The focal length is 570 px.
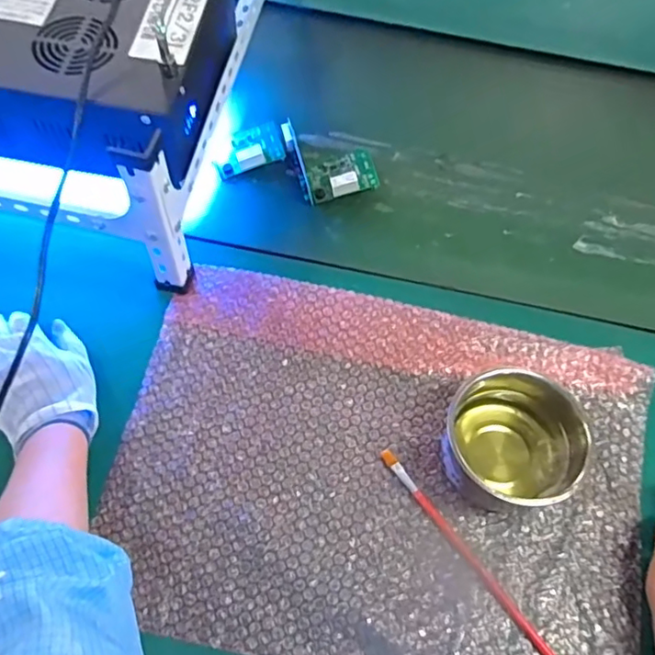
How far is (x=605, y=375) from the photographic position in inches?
22.16

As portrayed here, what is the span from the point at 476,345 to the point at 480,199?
7.84 inches

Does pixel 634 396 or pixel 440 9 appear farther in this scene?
pixel 440 9

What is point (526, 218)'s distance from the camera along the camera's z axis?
2.234 feet

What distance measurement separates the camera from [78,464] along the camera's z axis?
1.471ft

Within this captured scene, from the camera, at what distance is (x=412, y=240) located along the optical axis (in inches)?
26.04

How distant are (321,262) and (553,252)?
10.24 inches

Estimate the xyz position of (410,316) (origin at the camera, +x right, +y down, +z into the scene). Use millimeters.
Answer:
(84, -8, 590)

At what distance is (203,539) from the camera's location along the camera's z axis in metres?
0.476

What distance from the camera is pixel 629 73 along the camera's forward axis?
79.2cm

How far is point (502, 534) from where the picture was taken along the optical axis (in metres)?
0.493

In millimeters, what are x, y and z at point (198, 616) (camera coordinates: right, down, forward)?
(-108, 242, 443)

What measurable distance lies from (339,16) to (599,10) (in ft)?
1.130

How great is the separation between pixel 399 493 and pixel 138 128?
0.396 meters

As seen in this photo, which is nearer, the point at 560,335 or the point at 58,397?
the point at 58,397

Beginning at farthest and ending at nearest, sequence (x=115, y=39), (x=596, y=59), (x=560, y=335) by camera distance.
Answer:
(x=596, y=59)
(x=560, y=335)
(x=115, y=39)

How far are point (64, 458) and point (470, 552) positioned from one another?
0.351m

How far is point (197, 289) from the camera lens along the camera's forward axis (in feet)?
1.979

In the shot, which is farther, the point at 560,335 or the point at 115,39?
the point at 560,335

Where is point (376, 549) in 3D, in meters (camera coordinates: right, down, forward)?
(0.043, 0.197, 0.481)

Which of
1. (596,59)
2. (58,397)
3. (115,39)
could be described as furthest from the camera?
(596,59)

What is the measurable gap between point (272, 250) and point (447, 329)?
0.213 metres

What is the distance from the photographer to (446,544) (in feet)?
1.605
